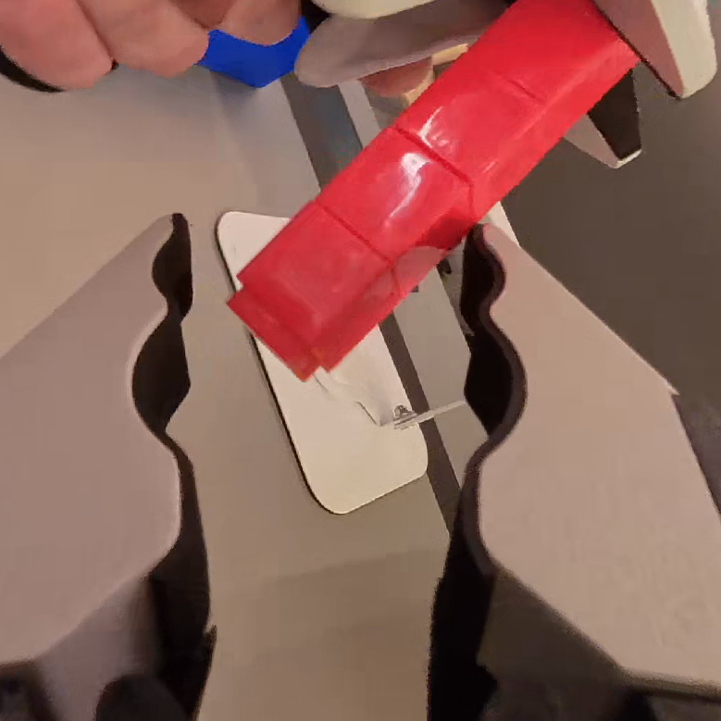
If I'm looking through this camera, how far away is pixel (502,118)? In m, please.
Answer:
approx. 0.130 meters
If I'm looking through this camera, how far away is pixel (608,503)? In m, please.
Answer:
approx. 0.080 meters
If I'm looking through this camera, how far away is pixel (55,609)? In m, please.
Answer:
approx. 0.067 meters
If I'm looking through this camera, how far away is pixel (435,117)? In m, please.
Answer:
approx. 0.131 meters
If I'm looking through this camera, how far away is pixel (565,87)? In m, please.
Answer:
approx. 0.131 meters
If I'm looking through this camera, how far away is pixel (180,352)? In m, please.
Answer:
approx. 0.103 meters
